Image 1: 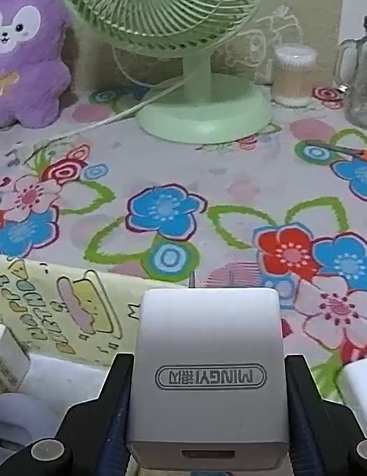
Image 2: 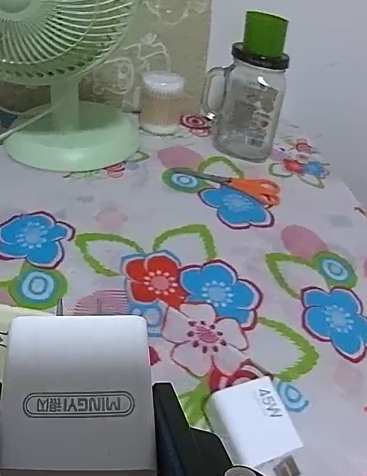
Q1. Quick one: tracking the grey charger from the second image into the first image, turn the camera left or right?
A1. right

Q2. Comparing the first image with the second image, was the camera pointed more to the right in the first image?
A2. no

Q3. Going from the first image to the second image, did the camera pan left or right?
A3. right

